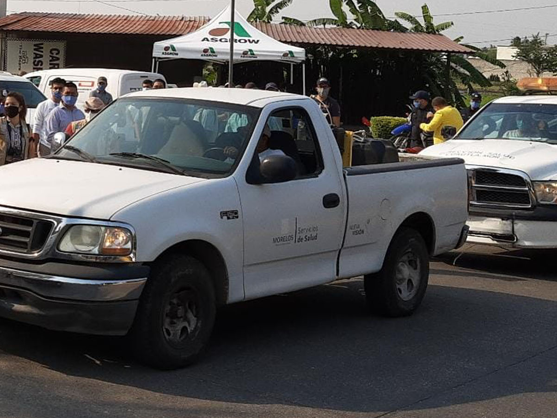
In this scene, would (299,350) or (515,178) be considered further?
(515,178)

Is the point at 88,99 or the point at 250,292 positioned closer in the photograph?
the point at 250,292

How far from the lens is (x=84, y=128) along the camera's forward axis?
26.9 feet

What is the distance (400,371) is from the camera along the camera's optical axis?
24.1 feet

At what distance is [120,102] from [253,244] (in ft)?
5.85

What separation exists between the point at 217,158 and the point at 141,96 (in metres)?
1.09

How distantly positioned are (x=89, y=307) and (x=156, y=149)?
1.66 m

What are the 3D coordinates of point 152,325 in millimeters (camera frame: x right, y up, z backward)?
(-782, -723, -6643)

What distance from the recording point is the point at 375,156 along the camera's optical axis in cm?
960

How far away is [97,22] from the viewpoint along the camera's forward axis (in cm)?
3438

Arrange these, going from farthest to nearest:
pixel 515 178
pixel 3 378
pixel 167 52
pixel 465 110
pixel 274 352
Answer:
pixel 465 110 > pixel 167 52 > pixel 515 178 > pixel 274 352 > pixel 3 378

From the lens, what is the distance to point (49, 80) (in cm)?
2154

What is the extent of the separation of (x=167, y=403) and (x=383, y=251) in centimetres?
302

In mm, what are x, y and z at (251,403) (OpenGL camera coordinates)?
(-159, -1152, -6361)

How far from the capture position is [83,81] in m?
21.4

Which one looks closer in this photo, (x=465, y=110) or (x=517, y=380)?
(x=517, y=380)

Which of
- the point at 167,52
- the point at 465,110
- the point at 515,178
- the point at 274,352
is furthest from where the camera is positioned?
the point at 465,110

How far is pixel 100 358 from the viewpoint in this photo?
7061 mm

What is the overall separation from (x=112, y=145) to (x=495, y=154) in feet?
17.5

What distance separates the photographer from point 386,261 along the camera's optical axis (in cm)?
883

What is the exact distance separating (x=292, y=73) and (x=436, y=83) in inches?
461

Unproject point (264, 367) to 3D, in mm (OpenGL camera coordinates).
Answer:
(-96, -1065, -7219)

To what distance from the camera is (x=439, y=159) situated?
956cm
